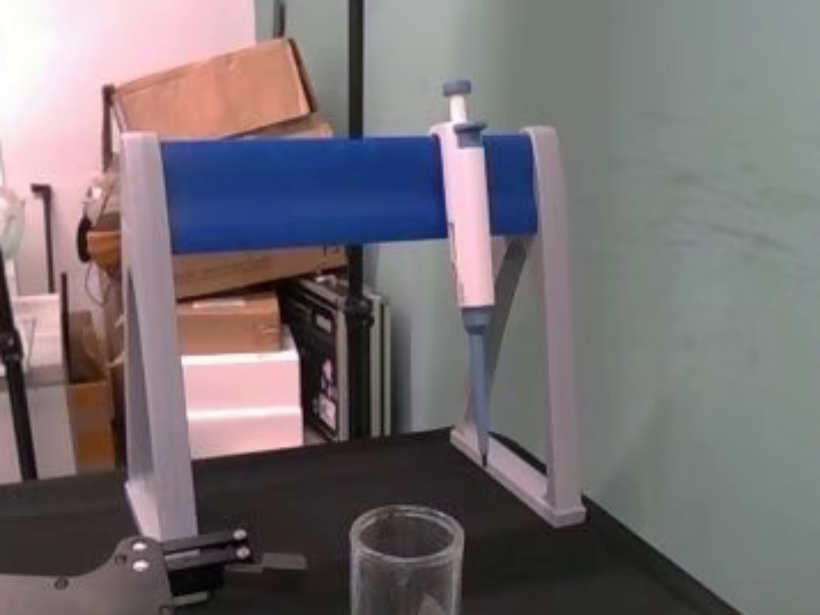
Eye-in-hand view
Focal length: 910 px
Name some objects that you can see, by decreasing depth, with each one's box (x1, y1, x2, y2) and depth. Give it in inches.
- brown cardboard box: [67, 312, 117, 473], 85.4 in
- brown cardboard box: [175, 248, 345, 301], 73.1 in
- brown cardboard box: [177, 291, 283, 353], 71.3 in
- white box: [188, 406, 303, 459], 71.0 in
- white box: [181, 328, 301, 418], 69.8 in
- brown cardboard box: [113, 39, 315, 140], 68.7 in
- blue and gray pipette stand: [119, 83, 586, 539], 24.6 in
- white and blue pipette: [432, 80, 494, 466], 23.0 in

